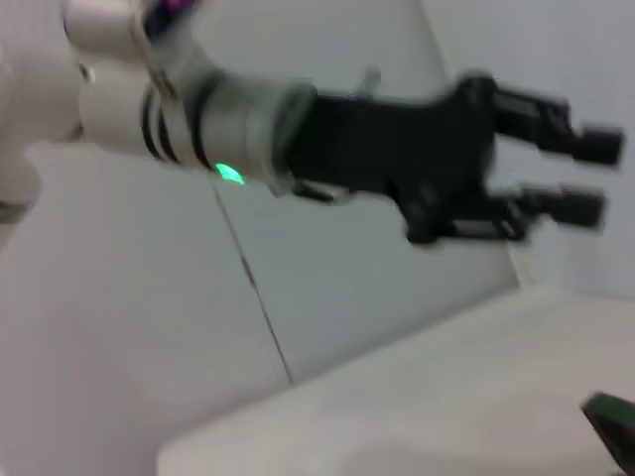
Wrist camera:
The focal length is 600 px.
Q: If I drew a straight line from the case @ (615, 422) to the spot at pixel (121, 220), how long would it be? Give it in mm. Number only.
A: 654
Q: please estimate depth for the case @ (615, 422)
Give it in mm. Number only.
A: 375
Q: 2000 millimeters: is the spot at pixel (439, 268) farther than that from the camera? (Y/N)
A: N.
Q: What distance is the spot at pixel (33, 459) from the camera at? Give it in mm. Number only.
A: 847
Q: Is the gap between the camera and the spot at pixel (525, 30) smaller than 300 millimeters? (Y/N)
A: N.
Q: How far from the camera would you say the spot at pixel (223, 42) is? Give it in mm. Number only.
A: 811
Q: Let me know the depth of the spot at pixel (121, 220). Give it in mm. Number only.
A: 822
